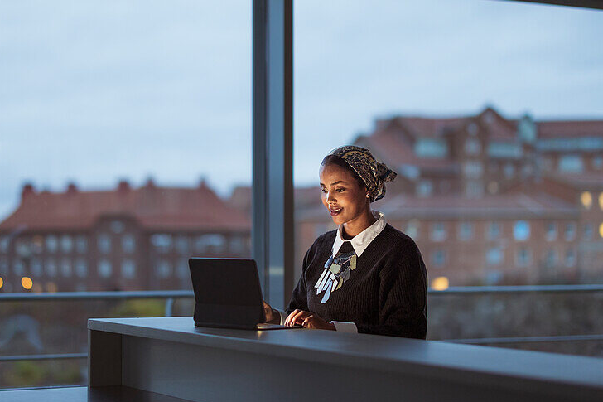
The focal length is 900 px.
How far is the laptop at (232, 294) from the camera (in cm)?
242.2
